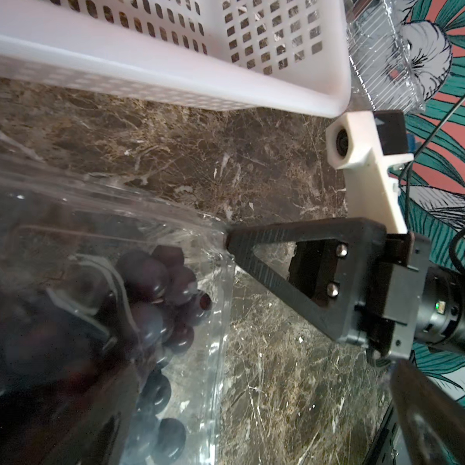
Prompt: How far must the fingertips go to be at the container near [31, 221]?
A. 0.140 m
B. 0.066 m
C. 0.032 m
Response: A

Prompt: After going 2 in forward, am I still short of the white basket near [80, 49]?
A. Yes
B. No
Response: B

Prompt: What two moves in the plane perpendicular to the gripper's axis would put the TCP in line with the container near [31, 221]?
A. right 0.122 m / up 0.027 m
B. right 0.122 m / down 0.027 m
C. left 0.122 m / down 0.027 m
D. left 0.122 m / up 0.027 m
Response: D

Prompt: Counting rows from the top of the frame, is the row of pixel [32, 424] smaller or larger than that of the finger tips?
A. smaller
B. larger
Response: B

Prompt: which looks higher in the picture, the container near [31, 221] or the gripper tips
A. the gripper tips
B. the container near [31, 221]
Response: B

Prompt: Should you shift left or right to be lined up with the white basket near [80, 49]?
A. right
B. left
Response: B

